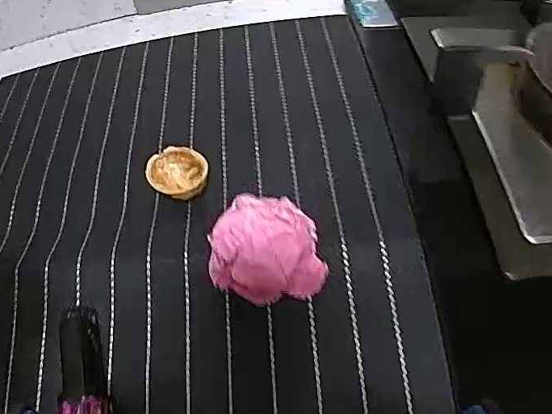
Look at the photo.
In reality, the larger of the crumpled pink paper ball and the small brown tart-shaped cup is the crumpled pink paper ball.
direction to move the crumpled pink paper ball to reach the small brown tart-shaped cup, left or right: left
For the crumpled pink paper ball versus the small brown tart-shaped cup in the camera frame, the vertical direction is down.
